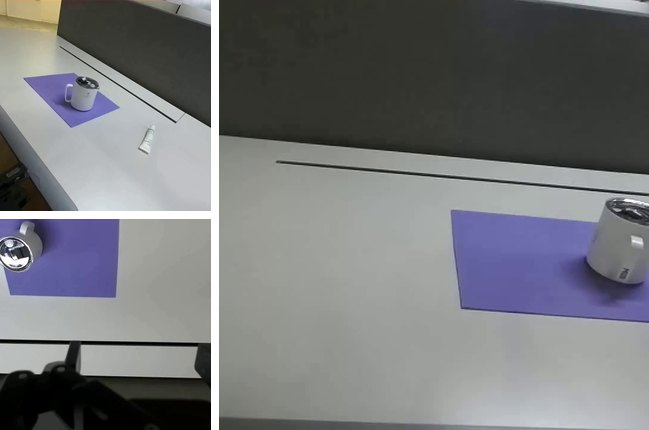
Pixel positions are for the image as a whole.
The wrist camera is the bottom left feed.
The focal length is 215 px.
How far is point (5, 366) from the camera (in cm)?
85.0
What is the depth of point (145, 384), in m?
0.852
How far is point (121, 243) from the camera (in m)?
0.575
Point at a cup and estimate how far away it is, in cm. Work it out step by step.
Location: (36, 245)
Edges: (0, 264), (38, 236)
Apparent size = √((38 − 0)² + (264 − 236)²) = 47 px
True size ≈ 12.0 cm
Depth = focal length × true size / apparent size = 215 × 12.0 / 47 = 54.9 cm
